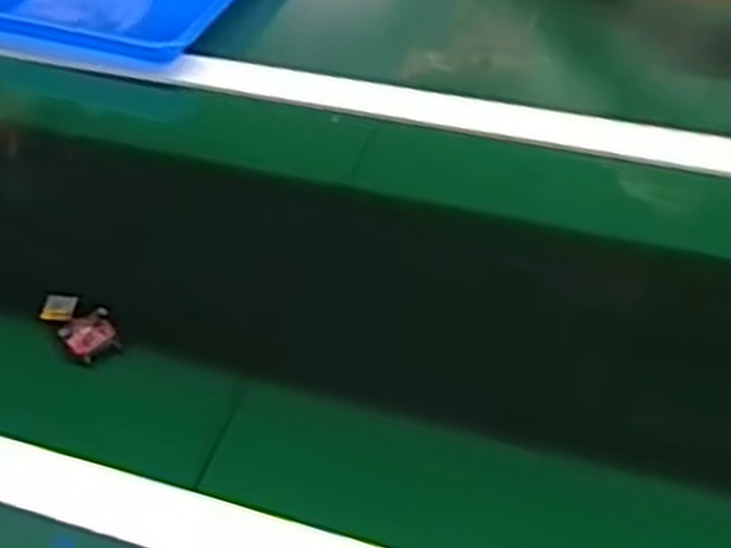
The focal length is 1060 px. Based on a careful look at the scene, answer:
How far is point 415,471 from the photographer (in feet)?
2.087

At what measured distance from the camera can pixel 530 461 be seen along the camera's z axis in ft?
2.103

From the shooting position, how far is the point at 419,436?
64.2cm

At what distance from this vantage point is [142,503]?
64.4 centimetres

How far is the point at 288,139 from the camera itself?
2.791 ft

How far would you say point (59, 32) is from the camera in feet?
3.243

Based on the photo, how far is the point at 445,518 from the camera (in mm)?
634

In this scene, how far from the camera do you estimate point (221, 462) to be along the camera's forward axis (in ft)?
1.928
